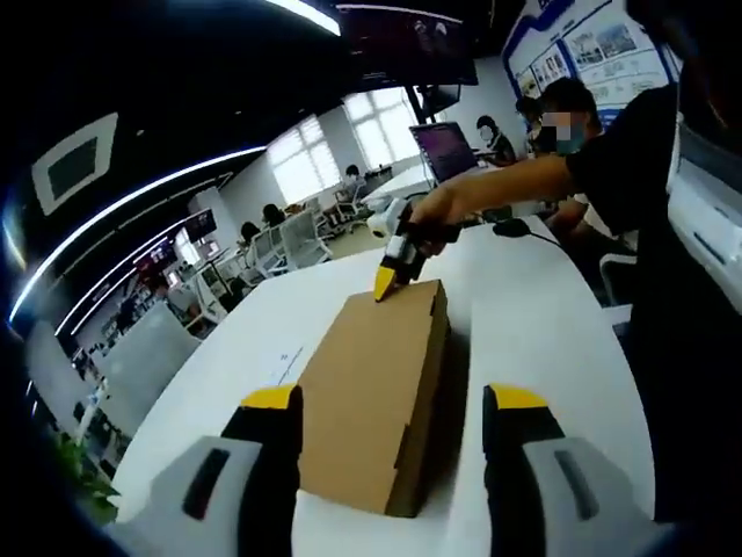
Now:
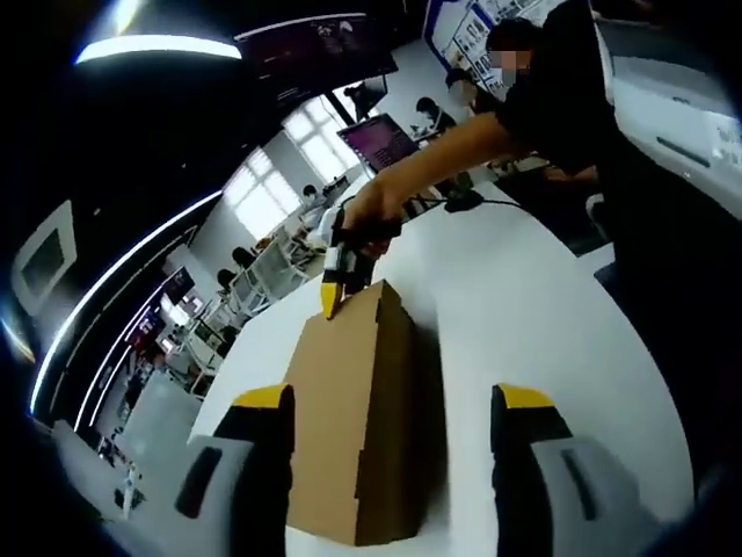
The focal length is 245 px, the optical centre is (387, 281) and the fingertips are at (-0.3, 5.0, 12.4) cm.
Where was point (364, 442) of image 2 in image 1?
[411, 417]
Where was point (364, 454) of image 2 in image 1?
[408, 429]
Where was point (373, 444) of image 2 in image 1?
[414, 423]
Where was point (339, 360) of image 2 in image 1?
[386, 342]
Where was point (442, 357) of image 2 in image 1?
[470, 364]
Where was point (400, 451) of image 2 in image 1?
[422, 438]
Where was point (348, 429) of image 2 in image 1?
[392, 406]
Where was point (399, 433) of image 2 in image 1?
[425, 421]
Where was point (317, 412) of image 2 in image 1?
[357, 386]
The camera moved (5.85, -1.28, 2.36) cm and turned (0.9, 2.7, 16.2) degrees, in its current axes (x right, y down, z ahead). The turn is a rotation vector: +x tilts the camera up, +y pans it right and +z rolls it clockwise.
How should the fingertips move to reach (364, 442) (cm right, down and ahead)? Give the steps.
In image 1: (411, 417)
Lens distortion: too large to triangulate
Depth ≈ 15.6 cm
Right of the camera ≈ -1.8 cm
Down from the camera ≈ 12.2 cm
Offset = (right, down, depth) - fingertips = (-1.8, 12.2, 15.6) - (-0.3, 5.0, 12.4) = (-1.5, 7.2, 3.2) cm
Would closing now pinch that exact spot? no
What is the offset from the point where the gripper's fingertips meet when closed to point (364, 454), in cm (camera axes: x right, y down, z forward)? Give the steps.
In image 1: (408, 429)
Lens distortion: too large to triangulate
Depth ≈ 15.0 cm
Right of the camera ≈ -1.7 cm
Down from the camera ≈ 12.9 cm
Offset = (right, down, depth) - fingertips = (-1.7, 12.9, 15.0) - (-0.3, 5.0, 12.4) = (-1.4, 7.9, 2.6) cm
Would closing now pinch that exact spot? no
